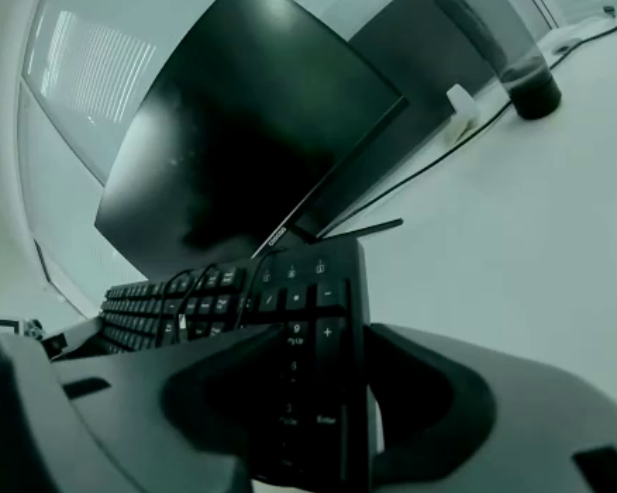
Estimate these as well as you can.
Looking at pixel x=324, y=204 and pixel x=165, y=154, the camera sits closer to pixel x=165, y=154.
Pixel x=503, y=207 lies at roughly 15.9 centimetres from the camera.
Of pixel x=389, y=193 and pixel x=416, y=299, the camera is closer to pixel x=416, y=299.
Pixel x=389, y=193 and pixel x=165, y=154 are 41.0 centimetres apart.
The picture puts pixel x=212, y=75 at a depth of 25.8 centimetres.
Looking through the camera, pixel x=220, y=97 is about 27.4 centimetres away.
